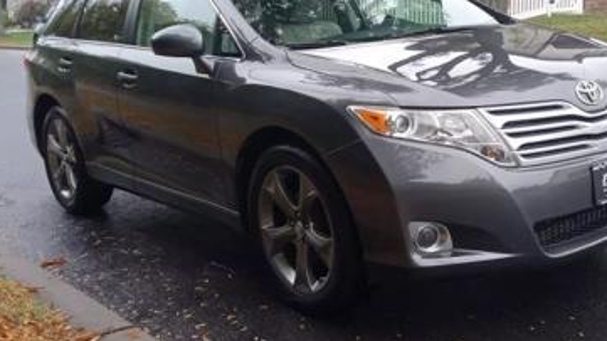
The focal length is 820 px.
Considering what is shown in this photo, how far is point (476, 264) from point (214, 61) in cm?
176

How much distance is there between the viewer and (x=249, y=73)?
3974mm

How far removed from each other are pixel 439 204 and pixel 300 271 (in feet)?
3.09

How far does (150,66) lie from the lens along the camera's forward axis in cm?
472

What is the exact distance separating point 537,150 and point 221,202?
1.74 meters

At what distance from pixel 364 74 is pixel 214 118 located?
0.96 m

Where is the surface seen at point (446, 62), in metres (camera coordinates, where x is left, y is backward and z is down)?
(-0.65, -3.70, -0.49)

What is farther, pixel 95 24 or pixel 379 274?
pixel 95 24

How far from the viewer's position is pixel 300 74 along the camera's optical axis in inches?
147

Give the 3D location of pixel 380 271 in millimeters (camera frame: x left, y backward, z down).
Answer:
(-327, -3447, 424)

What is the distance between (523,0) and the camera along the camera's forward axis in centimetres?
2008

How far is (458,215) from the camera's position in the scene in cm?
323

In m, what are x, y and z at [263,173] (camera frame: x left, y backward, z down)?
(0.19, -3.94, 0.02)

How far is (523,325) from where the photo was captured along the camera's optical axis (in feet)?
11.9

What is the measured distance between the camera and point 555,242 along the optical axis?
3.38 metres

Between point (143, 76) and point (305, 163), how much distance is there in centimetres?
154

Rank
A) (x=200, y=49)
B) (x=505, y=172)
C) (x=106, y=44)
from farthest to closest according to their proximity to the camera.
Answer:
(x=106, y=44), (x=200, y=49), (x=505, y=172)

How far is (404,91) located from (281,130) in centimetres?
69

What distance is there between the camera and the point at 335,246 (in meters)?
3.60

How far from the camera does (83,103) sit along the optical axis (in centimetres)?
549

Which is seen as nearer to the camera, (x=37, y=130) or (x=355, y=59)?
(x=355, y=59)

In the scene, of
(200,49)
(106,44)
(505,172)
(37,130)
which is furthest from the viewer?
(37,130)

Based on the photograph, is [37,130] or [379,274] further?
[37,130]
